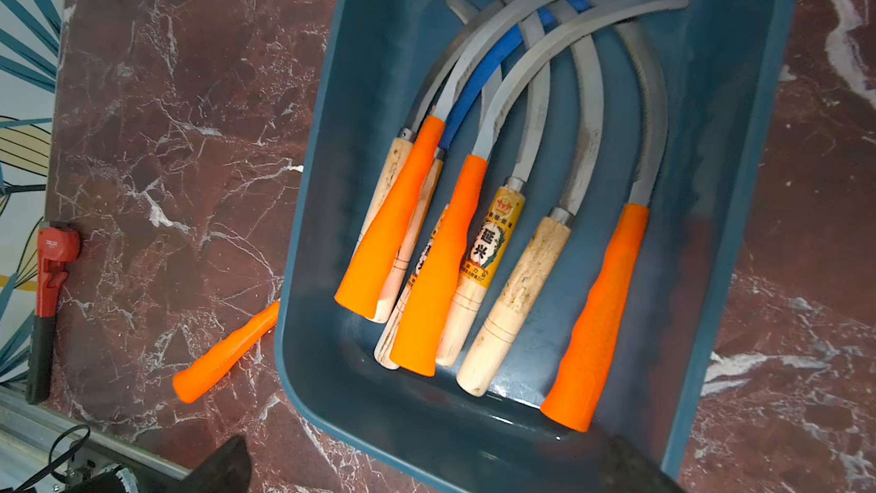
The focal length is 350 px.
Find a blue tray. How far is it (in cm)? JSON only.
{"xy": [484, 447], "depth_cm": 24.0}
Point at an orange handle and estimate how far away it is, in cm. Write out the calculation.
Position in the image: (585, 365)
Opposite edges: (562, 424), (648, 213)
Size in pixels = sqrt((648 - 562)^2 + (424 - 213)^2) = 228 px
True size ≈ 14.2 cm
Distance from the camera = focal length * true size / size in pixels = 350 * 14.2 / 228 = 21.8 cm
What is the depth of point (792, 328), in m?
0.21
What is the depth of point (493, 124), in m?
0.25
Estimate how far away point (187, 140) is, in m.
0.39
